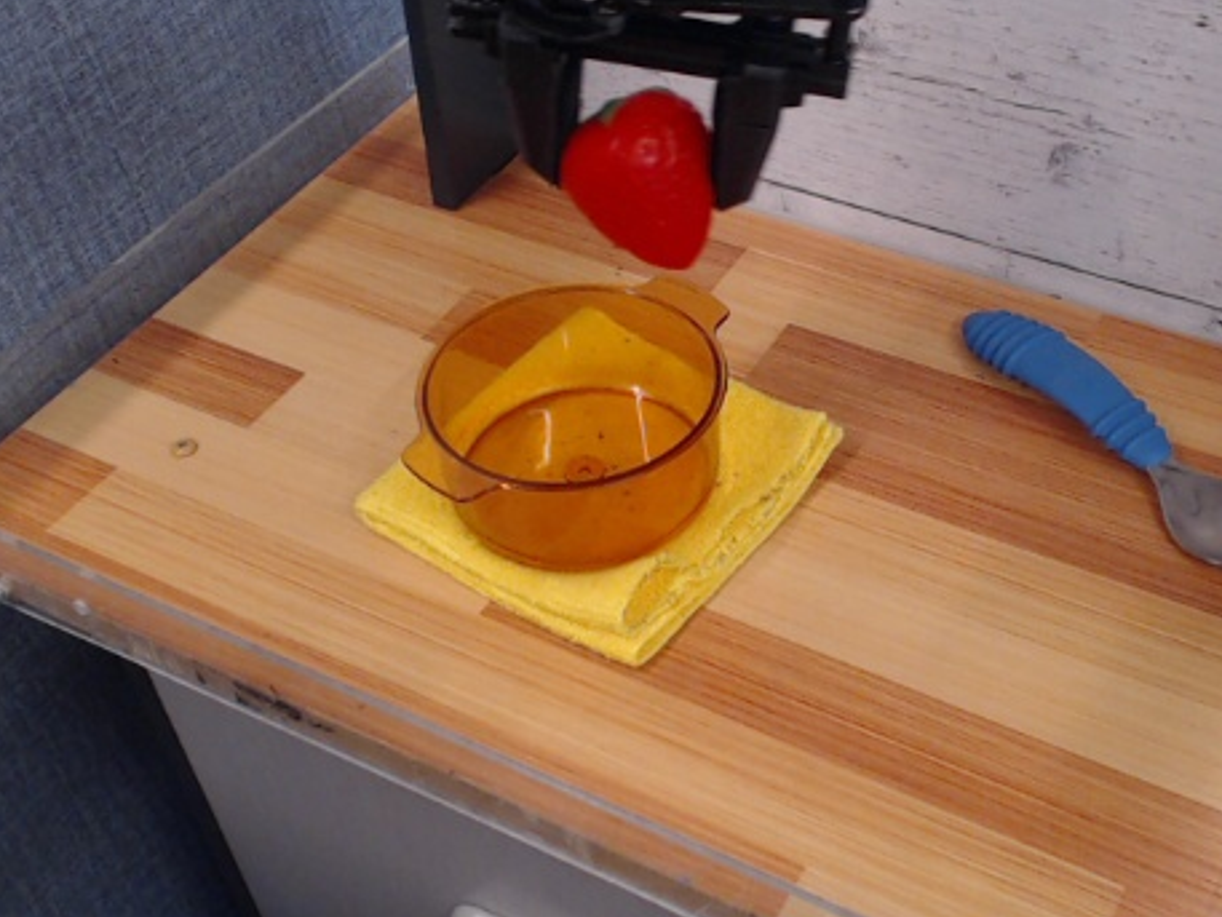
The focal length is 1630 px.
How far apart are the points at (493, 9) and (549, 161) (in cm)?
4.3
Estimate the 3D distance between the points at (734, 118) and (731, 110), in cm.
0.3
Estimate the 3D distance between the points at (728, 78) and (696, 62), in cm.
1.4
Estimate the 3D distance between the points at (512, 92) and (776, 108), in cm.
6.7
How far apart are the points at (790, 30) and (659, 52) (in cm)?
3.3
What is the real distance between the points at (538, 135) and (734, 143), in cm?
5.1
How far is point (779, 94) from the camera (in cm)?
39.8
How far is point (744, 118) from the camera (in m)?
0.40
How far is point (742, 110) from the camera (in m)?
0.40
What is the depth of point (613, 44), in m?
0.40
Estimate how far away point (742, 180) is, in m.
0.42
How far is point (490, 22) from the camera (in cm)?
40.3
